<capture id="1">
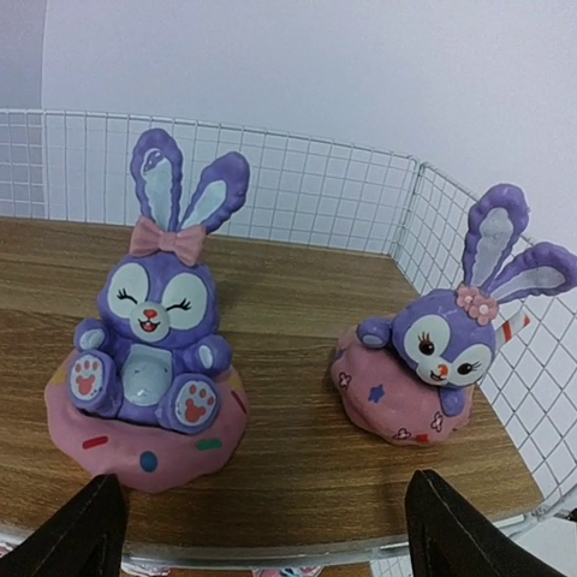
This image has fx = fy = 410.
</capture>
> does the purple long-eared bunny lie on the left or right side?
left
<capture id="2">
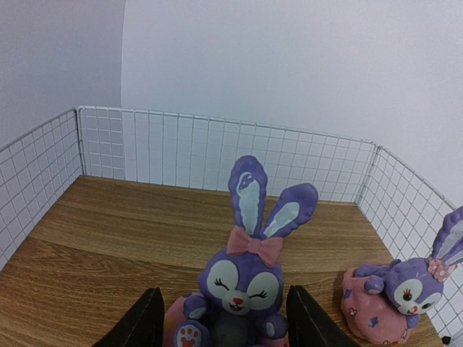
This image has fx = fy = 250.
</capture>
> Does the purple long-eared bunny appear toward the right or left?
right
